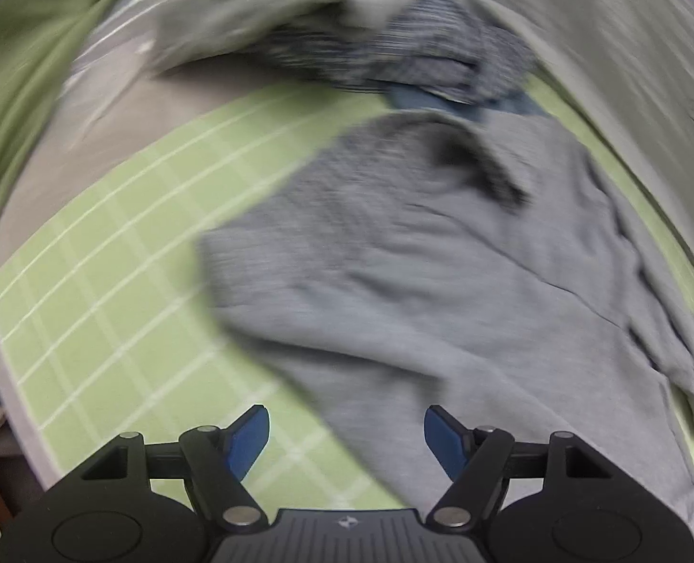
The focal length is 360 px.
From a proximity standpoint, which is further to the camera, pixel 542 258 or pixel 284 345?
pixel 542 258

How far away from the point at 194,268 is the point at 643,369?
381mm

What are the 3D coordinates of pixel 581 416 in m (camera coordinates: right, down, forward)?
(0.176, 0.094, 0.208)

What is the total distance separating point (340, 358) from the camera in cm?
19.8

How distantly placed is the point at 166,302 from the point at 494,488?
0.200 m

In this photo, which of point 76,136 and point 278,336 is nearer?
point 278,336

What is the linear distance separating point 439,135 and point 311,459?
236 millimetres

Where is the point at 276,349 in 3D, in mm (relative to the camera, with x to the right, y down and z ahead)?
(-39, 37, 193)

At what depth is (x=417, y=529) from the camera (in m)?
0.051

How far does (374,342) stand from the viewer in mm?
200

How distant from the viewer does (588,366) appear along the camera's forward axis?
0.228 metres

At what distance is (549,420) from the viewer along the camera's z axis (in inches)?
8.00

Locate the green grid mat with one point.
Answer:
(109, 286)

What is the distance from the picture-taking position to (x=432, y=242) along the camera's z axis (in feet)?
0.782

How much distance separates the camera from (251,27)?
221mm

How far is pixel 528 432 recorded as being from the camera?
198 millimetres

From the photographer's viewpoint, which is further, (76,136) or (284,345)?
(76,136)

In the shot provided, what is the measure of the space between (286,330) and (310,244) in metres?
0.061
